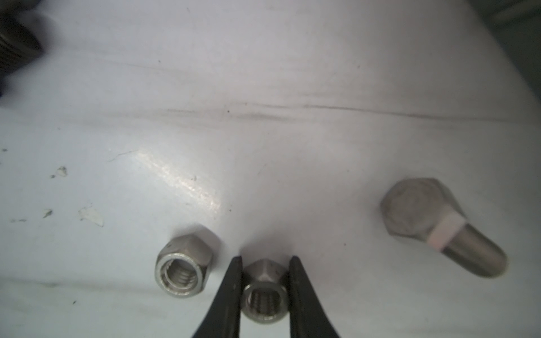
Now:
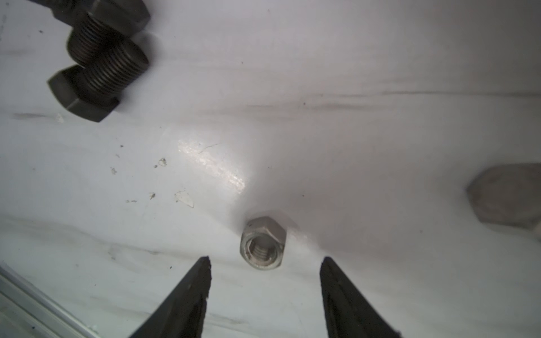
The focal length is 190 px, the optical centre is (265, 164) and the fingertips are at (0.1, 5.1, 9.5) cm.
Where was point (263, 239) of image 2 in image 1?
[183, 261]
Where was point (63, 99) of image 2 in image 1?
out of view
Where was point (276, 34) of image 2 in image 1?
[196, 32]
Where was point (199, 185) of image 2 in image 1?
[110, 199]
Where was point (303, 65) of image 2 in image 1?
[225, 69]
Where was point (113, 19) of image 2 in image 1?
out of view
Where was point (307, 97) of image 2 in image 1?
[230, 104]
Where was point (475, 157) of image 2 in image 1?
[387, 172]
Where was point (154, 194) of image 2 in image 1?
[51, 211]
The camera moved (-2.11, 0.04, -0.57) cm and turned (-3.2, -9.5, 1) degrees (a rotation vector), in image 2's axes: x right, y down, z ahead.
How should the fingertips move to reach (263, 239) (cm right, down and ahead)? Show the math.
In image 1: (183, 261)
Lens distortion: small
Corrected for the turn = (183, 261) rotated by (3.2, 9.5, -1) degrees = (221, 244)
Shift in x = 221 − 263 = -42 px
Pixels from centre = 221 − 265 = -44 px
Depth = (focal length × move right − pixels from centre × move ahead) / shift = (190 × (-2.11) − (-44) × (-0.57)) / (-42) = (-400.9 − 25.08) / (-42) = -425.98 / (-42) = 10.1 cm
Right of the camera ≈ -0.1 cm
Down from the camera ≈ 3.7 cm
Offset = (right, down, depth) − fingertips = (-0.1, 3.7, 10.1) − (0.1, 5.1, 9.5) = (-0.2, -1.4, 0.6) cm
Would the fingertips close on that exact spot? maybe
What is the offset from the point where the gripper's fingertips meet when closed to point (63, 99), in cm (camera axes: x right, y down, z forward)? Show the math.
In image 1: out of view, so can't triangulate
Estimated depth ≈ 8.7 cm
Right of the camera ≈ -9.4 cm
Down from the camera ≈ -2.8 cm
Offset = (right, down, depth) − fingertips = (-9.4, -2.8, 8.7) − (0.1, 5.1, 9.5) = (-9.5, -7.9, -0.8) cm
Would the fingertips close on that exact spot? no
